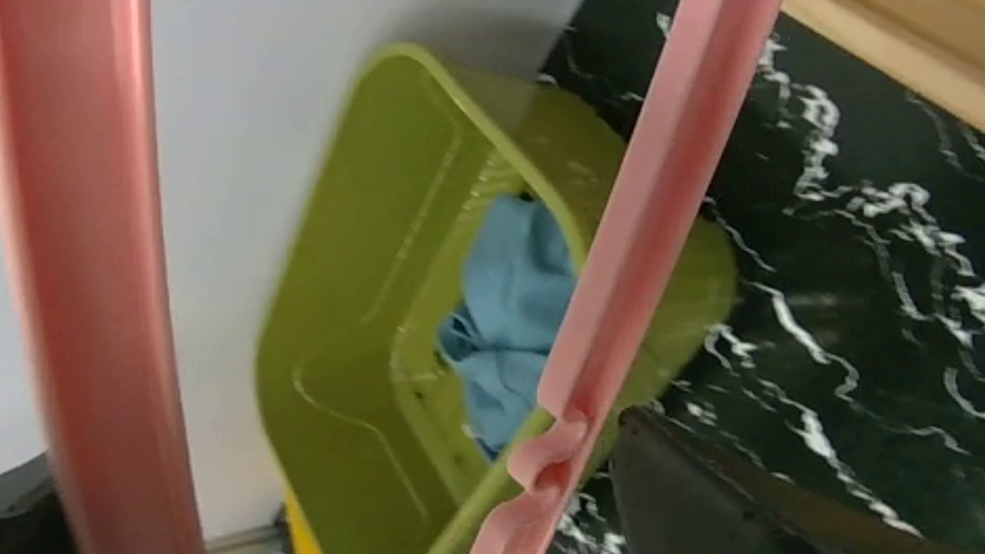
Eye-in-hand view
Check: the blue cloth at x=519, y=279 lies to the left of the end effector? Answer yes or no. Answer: no
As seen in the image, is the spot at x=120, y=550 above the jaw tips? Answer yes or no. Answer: No.
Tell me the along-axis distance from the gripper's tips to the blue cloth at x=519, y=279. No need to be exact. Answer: 12 in along the approach axis.
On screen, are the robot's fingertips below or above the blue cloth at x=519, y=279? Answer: The robot's fingertips appear below the blue cloth at x=519, y=279 in the 2D image.
